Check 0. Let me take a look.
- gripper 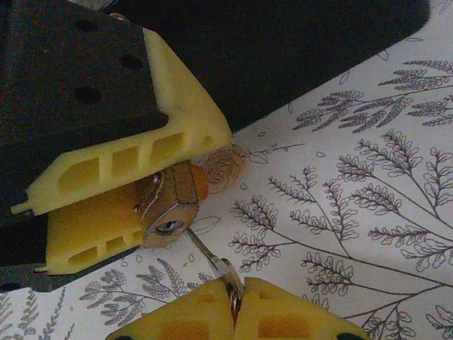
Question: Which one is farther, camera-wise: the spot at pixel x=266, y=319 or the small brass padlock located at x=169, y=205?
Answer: The small brass padlock located at x=169, y=205 is further.

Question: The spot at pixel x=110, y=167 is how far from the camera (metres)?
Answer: 0.080 metres from the camera.

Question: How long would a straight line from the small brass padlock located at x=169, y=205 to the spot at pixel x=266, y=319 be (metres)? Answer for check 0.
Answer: They're about 0.041 metres apart.

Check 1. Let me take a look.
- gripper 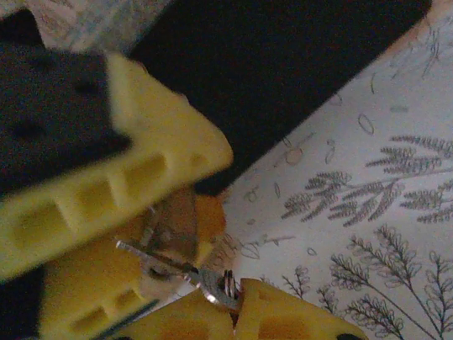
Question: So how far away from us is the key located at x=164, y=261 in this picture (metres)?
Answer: Looks like 0.082 metres.

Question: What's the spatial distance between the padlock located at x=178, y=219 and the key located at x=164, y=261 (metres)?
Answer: About 0.012 metres apart.

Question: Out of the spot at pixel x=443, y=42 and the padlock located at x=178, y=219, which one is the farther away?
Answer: Farther: the spot at pixel x=443, y=42

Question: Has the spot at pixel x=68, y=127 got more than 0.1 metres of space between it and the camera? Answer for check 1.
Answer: no

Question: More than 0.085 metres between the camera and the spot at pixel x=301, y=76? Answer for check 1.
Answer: yes

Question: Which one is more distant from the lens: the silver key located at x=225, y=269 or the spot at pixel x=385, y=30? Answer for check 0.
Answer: My answer is the spot at pixel x=385, y=30.

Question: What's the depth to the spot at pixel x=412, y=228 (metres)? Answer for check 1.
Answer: Maybe 0.108 metres.

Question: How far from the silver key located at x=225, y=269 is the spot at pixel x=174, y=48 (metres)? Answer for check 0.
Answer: Best guess: 0.090 metres.

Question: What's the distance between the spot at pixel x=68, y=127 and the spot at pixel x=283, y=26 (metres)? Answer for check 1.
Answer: Looks like 0.102 metres.

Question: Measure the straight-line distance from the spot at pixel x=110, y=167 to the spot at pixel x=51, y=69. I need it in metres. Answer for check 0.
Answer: I'd say 0.025 metres.

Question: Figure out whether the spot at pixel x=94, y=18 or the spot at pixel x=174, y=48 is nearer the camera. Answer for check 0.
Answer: The spot at pixel x=94, y=18, it seems.

